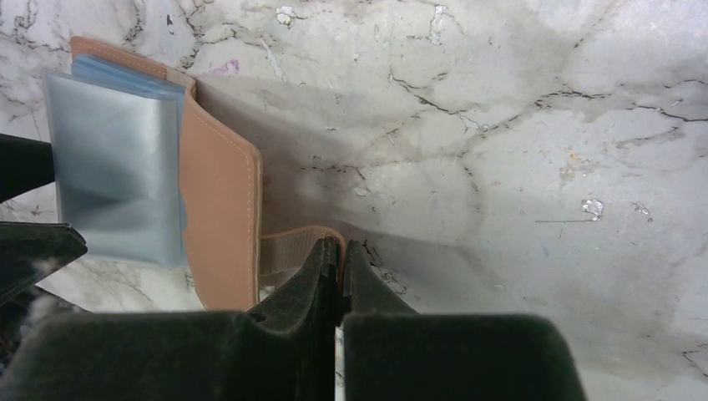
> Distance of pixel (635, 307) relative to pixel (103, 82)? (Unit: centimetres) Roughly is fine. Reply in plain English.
Best guess: 23 cm.
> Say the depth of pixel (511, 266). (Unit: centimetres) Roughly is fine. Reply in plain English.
It's 13 cm away.
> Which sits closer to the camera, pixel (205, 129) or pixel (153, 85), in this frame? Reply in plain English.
Should be pixel (205, 129).
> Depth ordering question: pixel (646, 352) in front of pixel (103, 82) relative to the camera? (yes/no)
Yes.
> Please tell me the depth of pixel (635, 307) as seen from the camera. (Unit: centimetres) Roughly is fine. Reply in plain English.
12 cm, roughly.
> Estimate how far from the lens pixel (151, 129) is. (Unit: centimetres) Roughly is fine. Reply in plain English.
I'd estimate 16 cm.
